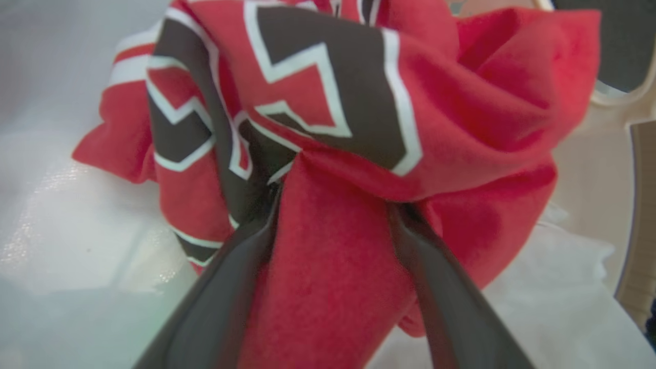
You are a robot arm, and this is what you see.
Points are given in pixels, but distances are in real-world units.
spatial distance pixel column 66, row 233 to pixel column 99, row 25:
9 cm
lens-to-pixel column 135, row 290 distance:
12 cm
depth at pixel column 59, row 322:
10 cm
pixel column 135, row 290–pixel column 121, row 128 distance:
8 cm
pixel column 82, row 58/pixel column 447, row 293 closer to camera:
pixel column 447, row 293
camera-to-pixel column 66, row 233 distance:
10 cm
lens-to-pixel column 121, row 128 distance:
9 cm
